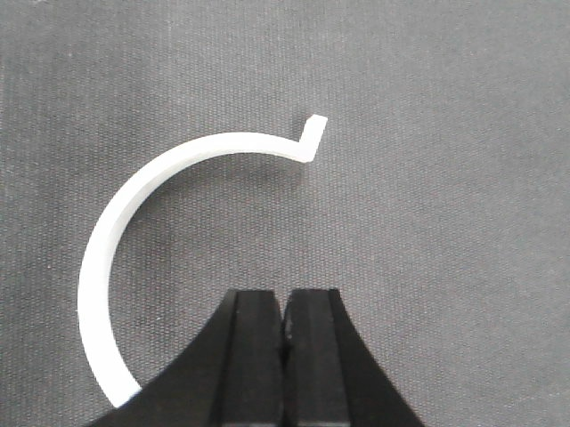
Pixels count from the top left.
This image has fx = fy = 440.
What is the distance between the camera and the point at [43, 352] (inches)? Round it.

9 inches

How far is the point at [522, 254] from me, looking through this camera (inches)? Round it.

10 inches

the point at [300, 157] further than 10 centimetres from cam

yes

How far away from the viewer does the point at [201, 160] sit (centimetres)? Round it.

23 centimetres

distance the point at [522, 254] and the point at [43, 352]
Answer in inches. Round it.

11 inches

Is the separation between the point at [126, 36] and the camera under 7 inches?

no

